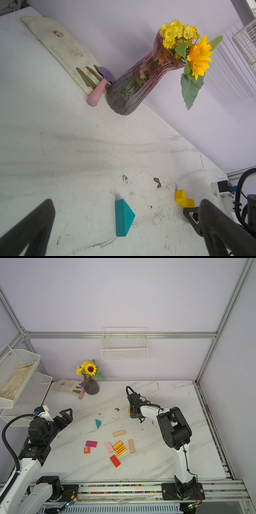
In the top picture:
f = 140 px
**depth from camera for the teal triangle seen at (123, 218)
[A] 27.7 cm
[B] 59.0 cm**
A

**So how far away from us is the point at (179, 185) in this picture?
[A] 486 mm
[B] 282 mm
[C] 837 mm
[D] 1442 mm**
A

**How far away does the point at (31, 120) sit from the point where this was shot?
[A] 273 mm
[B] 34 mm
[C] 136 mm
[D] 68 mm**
A

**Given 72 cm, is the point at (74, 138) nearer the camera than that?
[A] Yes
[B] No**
A

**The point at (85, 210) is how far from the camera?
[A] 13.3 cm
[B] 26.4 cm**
B

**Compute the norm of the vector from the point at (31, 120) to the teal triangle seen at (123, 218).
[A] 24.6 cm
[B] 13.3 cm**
A

